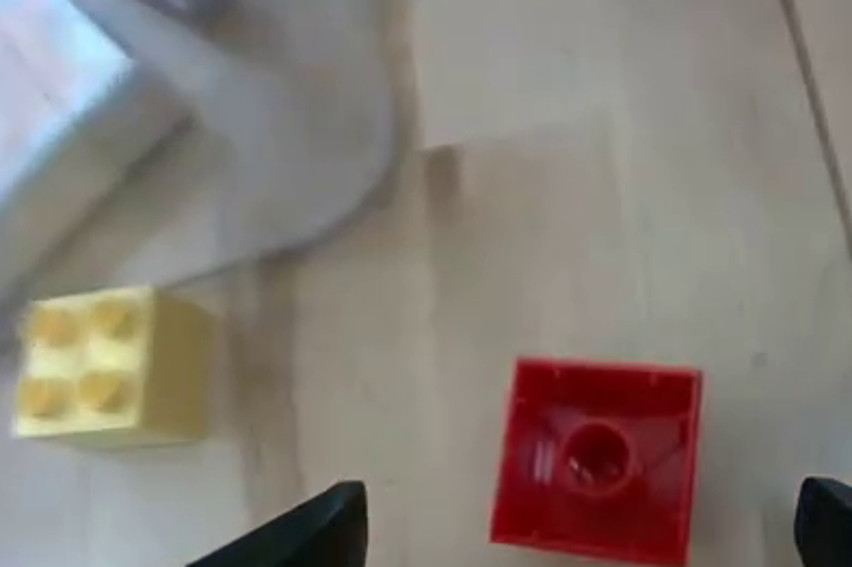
From this vantage point, how far off is the yellow brick located at (115, 366)? Answer in a sentence.
Answer: The camera sees the yellow brick located at (115, 366) at a depth of 14.6 centimetres.
Next target the red brick located at (597, 459): what gripper-frame move gets the fingertips there? Answer in a sentence.
Answer: The displacement from the fingertips to the red brick located at (597, 459) in the end-effector frame is 0.2 centimetres to the right, 0.4 centimetres up and 0.9 centimetres forward.
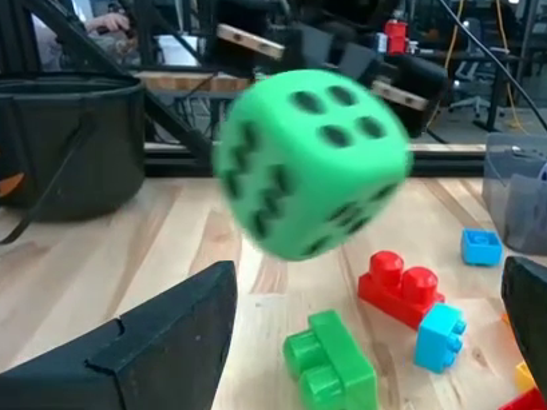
From this vantage point, how far off is the green brick located at (331, 363)? Answer in a sentence.
Answer: The camera sees the green brick located at (331, 363) at a depth of 25.2 centimetres.
Next target the red brick located at (393, 286): what gripper-frame move gets the fingertips there? Answer in a sentence.
Answer: The displacement from the fingertips to the red brick located at (393, 286) in the end-effector frame is 3.3 centimetres to the right, 12.2 centimetres down and 20.3 centimetres forward.
